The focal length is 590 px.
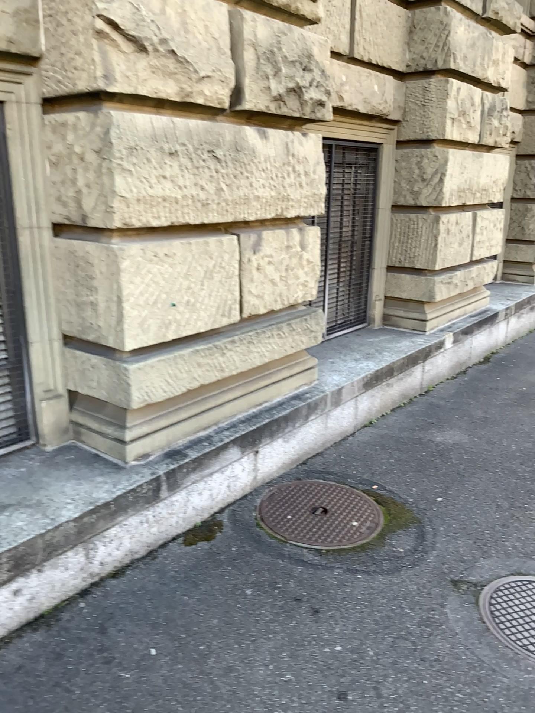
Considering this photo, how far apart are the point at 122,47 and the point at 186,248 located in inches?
33.2

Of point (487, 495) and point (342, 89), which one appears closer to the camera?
point (487, 495)

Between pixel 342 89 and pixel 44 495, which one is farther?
pixel 342 89

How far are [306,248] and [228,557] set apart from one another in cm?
185

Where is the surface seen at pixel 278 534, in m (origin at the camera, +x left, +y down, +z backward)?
(-0.06, 0.88, -2.80)

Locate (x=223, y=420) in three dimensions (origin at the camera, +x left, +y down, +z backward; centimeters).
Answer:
(23, 38, -317)

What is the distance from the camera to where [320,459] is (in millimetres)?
3648

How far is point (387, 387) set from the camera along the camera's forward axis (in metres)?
4.48

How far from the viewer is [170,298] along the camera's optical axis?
271 cm

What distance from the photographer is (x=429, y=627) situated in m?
2.27

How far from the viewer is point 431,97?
15.6ft

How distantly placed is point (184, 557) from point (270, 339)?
127 cm

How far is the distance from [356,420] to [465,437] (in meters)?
0.73

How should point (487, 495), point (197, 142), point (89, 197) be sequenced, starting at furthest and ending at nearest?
point (487, 495)
point (197, 142)
point (89, 197)

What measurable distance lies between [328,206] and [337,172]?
273mm

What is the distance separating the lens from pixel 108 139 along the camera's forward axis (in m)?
2.31

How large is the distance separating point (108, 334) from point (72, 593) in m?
1.05

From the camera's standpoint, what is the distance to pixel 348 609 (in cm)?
233

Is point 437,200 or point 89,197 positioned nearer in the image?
point 89,197

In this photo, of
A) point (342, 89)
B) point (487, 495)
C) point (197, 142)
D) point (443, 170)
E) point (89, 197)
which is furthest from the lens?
point (443, 170)

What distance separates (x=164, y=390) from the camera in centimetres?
279

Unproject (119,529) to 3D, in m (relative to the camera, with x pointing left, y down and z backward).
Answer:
(0.63, 0.77, -2.54)

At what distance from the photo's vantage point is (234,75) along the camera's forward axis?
9.13ft
